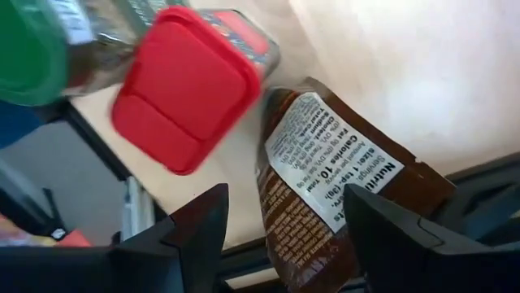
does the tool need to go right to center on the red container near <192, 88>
no
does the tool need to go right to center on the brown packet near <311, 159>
yes
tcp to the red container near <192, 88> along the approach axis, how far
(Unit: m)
0.01 m
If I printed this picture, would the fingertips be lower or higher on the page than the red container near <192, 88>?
lower
